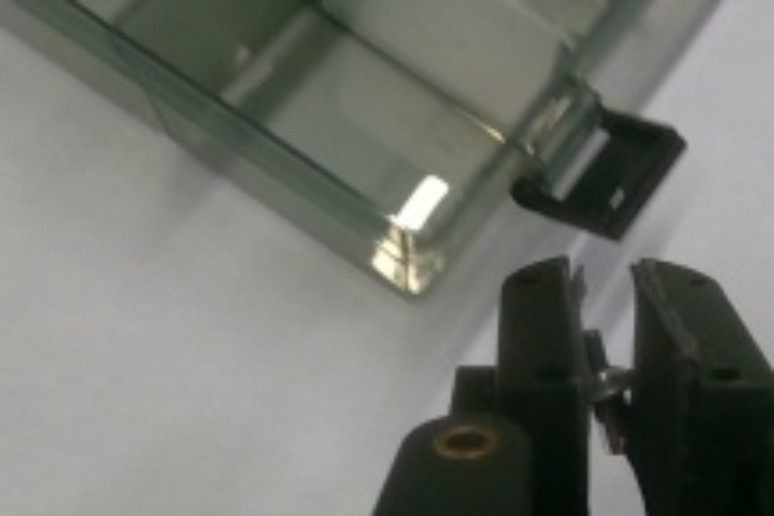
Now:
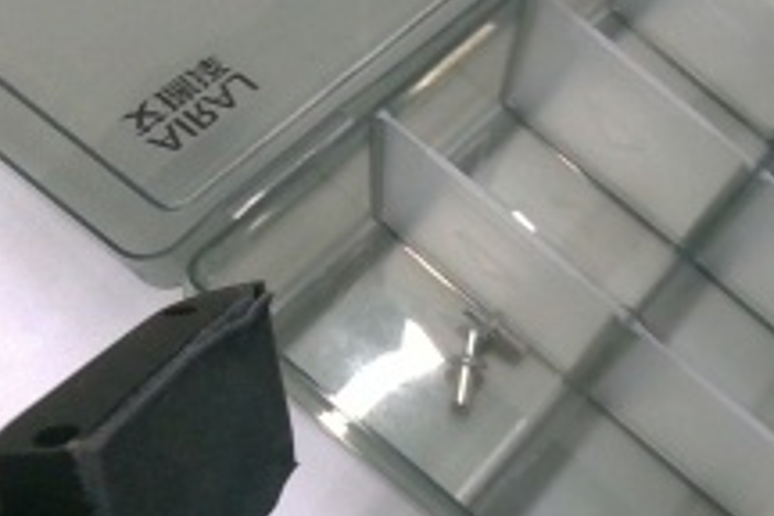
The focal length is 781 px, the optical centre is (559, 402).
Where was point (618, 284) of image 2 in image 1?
out of view
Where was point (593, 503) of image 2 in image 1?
[336, 115]
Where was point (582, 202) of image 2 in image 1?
out of view
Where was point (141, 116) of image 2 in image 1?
out of view
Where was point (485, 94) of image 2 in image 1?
out of view
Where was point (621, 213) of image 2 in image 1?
out of view
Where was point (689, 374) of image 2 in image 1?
out of view
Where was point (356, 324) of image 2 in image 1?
out of view
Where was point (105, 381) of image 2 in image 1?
on the gripper
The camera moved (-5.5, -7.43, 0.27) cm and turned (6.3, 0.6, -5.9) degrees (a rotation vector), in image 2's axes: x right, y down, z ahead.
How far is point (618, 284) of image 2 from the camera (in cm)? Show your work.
In image 1: out of view, so can't triangulate
Depth ≈ 20.0 cm
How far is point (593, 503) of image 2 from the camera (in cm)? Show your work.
In image 1: (336, 115)
Lens distortion: small
Without the rotation = (336, 115) rotated by (-6.3, -0.6, 5.9) degrees = (360, 187)
Disparity in y = 187 - 503 = -316 px
Pixels from centre = 187 - 402 = -215 px
Depth = (focal length * move down - pixels from centre * move ahead) / disparity = (781 * (-7.43) - (-215) * 0.27) / (-316) = (-5802.83 - (-58.05)) / (-316) = -5744.78 / (-316) = 18.2 cm
